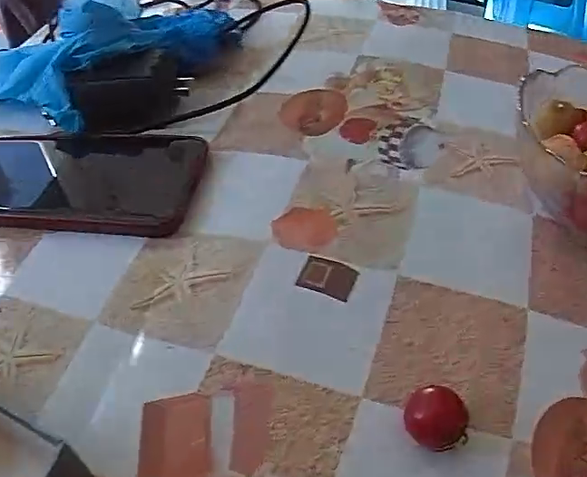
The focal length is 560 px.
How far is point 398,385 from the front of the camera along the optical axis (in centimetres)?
21.5

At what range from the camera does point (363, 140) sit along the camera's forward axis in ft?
1.063

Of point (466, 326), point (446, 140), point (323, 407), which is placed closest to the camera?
point (323, 407)

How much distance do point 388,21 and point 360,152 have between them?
0.185 metres

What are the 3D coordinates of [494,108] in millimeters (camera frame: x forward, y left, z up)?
(347, -133, 89)

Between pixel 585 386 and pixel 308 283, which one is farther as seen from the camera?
pixel 308 283

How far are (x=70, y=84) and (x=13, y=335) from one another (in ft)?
0.555

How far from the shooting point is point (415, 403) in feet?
0.635

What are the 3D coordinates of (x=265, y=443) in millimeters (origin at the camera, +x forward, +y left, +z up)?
(200, 10, -77)

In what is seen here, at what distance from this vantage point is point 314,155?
12.41 inches

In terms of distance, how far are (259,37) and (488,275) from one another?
0.269 metres

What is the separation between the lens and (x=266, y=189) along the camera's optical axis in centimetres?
29.7

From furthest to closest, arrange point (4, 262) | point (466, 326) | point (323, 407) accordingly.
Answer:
point (4, 262)
point (466, 326)
point (323, 407)

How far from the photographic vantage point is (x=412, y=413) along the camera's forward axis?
0.192 meters

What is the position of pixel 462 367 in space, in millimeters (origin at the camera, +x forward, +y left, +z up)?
(220, -71, -51)

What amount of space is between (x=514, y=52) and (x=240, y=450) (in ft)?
1.200

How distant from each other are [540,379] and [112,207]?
0.735 ft

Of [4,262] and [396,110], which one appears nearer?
[4,262]

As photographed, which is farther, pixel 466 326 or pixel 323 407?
pixel 466 326

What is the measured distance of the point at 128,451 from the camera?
0.651 feet

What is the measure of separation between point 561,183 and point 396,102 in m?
0.132

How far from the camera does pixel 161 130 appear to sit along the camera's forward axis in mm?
339

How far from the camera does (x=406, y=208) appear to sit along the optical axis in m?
0.284
